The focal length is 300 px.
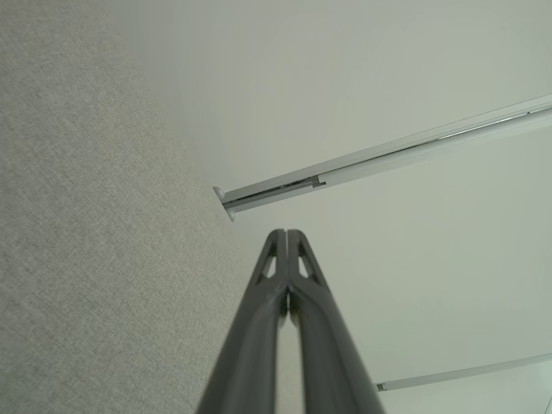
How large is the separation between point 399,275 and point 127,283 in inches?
34.88

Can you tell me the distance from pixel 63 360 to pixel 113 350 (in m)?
0.034

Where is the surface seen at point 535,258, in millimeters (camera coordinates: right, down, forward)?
(824, 163, 860)

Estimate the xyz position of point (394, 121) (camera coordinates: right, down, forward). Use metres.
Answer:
(0.282, -0.202, 0.691)

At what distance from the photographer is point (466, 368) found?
116.3 cm

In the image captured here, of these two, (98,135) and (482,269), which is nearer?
(98,135)

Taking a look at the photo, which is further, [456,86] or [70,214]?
[456,86]

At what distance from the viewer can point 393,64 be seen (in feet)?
2.059

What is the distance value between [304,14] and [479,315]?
110.8 cm

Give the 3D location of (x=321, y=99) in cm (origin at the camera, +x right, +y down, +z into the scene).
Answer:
(10.6, -24.4, 67.2)

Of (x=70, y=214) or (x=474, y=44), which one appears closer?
(x=70, y=214)

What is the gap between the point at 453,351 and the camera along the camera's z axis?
43.64 inches

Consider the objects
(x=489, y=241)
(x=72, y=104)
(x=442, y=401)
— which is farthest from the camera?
(x=442, y=401)

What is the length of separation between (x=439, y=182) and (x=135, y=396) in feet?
2.602

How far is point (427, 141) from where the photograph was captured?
0.710 m

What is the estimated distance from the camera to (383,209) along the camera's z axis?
805 millimetres

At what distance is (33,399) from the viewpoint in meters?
0.140

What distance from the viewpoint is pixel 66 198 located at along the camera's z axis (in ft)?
0.634

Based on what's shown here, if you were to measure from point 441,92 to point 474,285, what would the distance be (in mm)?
656

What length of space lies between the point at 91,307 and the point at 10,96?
13.5 cm

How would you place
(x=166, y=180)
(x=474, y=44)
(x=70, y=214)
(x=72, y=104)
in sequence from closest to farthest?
1. (x=70, y=214)
2. (x=72, y=104)
3. (x=166, y=180)
4. (x=474, y=44)

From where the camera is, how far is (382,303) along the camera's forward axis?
38.98 inches

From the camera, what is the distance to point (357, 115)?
68.8 cm
